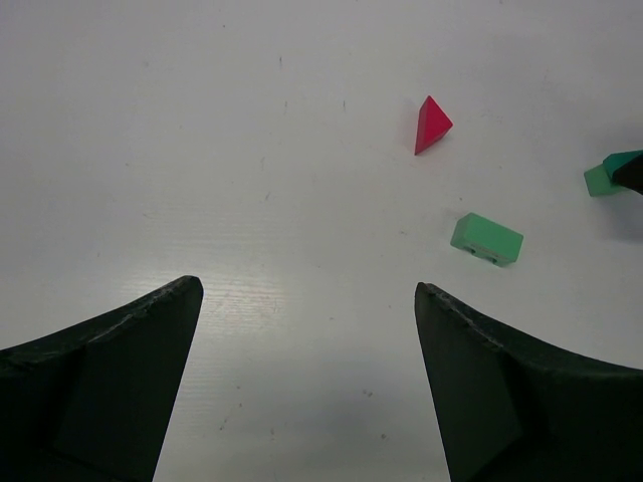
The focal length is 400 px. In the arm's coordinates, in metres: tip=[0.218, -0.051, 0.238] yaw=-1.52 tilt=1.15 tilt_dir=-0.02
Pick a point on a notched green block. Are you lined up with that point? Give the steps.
Notched green block: pixel (480, 236)
Going straight down, the gripper lands at: (280, 326)
Offset right in the picture ≈ 0.190 m
Offset up in the picture ≈ 0.085 m
Picture right, in the arm's axes = (cos(yaw), sin(yaw)) = (cos(-1.52), sin(-1.52)) = (0.051, -0.999)
Picture up, in the arm's axes = (-sin(yaw), cos(yaw)) = (0.999, 0.051)
Move = offset right · picture right + offset up · picture up = 0.190 · (0.051, -0.999) + 0.085 · (0.999, 0.051) = (0.095, -0.185) m
Goal = tip + move = (0.218, -0.051) + (0.095, -0.185) = (0.313, -0.236) m
Distance to move = √(0.095² + (-0.185)²) = 0.208 m
Lined up (within 0.02 m)? 0.208 ≥ 0.02, so no
